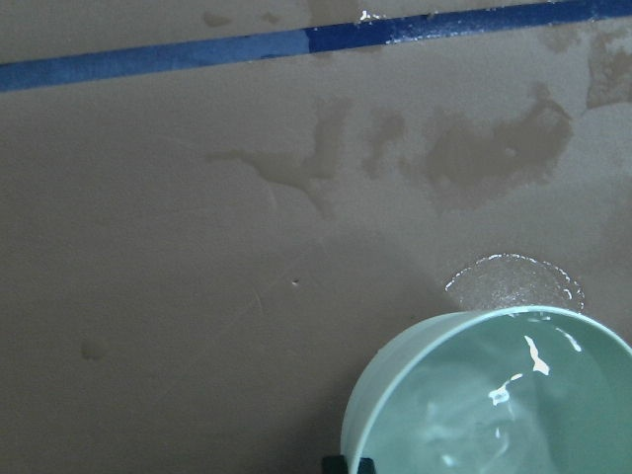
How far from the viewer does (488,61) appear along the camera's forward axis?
0.658 feet

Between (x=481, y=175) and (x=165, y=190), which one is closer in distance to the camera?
(x=165, y=190)

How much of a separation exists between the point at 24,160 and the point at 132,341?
0.252 feet

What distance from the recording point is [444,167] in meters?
0.201

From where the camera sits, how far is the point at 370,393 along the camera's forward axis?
171 millimetres

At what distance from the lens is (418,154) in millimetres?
197

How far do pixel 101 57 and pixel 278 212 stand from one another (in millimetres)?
86

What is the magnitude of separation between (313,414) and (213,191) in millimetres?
103

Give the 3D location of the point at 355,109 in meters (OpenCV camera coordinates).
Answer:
(0.016, -0.054, 0.190)

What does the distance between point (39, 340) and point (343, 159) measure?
136 millimetres

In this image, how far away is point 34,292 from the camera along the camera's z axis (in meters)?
0.169

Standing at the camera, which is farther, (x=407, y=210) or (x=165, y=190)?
(x=407, y=210)

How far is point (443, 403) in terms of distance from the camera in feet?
0.629

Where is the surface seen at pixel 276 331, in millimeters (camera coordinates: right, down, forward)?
(-17, 38, 190)

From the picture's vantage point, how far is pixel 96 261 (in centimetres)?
17.3

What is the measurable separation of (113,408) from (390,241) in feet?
0.427

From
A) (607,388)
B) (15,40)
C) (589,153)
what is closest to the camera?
(15,40)

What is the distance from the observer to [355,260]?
0.641ft

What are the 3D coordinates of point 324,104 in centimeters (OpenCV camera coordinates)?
(0.3, -5.5, 18.7)

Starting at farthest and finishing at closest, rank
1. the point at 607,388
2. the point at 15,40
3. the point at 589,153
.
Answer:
1. the point at 589,153
2. the point at 607,388
3. the point at 15,40

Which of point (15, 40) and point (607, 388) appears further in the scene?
point (607, 388)

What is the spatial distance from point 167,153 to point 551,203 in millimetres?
171

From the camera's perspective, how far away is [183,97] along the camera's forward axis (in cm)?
17.5
